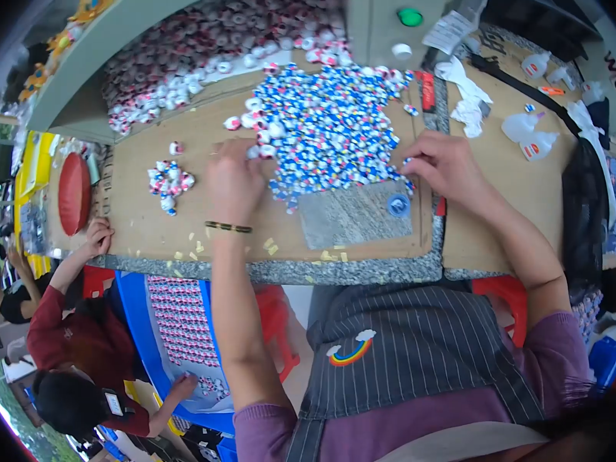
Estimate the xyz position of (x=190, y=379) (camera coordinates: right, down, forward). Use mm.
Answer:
(-475, 593, 726)

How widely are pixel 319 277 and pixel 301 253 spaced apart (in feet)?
0.15

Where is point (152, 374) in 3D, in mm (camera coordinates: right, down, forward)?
(-604, 549, 640)

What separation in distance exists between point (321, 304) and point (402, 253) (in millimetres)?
211

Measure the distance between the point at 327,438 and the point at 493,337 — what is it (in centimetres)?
19.8

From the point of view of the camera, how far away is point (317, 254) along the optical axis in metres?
0.34

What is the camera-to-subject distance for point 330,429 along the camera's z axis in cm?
16.9

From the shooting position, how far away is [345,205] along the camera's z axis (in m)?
0.31

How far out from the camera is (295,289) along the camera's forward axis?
52.3cm

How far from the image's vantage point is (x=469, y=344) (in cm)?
18.2

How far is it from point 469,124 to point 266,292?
99.1 centimetres

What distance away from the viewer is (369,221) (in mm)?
306

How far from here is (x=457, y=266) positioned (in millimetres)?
310

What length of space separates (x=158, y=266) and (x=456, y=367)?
0.51 meters

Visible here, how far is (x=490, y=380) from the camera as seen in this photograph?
0.13 m

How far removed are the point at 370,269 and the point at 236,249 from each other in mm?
192

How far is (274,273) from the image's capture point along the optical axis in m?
0.37

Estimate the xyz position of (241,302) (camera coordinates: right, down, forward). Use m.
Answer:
(-0.085, 0.091, 0.286)
